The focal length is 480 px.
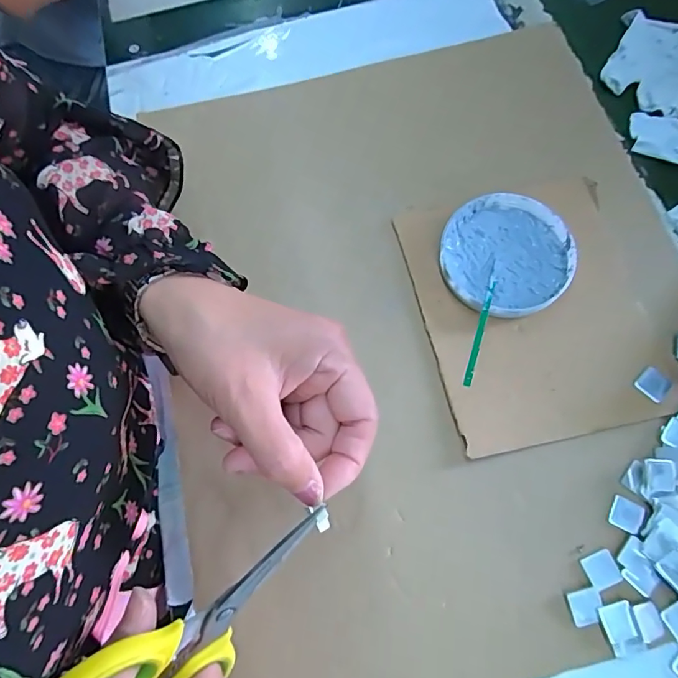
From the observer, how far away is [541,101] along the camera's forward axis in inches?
17.66

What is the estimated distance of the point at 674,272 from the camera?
380 millimetres

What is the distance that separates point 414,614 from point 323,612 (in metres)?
0.058

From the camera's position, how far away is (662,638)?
0.295m

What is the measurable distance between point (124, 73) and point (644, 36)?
0.510m

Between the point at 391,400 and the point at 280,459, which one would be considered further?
the point at 391,400

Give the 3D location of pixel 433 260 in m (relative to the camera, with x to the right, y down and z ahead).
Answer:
(0.076, -0.063, 0.383)

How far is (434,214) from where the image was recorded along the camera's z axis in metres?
0.396

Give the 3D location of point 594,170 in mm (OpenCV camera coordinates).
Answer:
(220, -145, 411)

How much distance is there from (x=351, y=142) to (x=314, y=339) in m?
0.315

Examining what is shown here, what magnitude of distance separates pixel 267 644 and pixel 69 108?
35.5 cm

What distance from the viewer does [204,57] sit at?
1.576 ft

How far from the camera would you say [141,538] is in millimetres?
321

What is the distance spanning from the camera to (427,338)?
0.363 m

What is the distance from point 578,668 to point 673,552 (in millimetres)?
94

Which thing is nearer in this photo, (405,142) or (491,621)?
(491,621)

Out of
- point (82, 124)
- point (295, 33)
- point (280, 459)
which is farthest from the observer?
point (295, 33)

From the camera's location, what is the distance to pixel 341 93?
46.4cm

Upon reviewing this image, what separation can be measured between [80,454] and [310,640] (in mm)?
203

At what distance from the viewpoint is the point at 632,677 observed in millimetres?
292

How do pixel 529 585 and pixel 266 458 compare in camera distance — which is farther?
pixel 529 585

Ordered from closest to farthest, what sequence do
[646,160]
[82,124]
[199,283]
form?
[199,283] < [82,124] < [646,160]

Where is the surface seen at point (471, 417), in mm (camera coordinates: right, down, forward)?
(95, 56, 342)
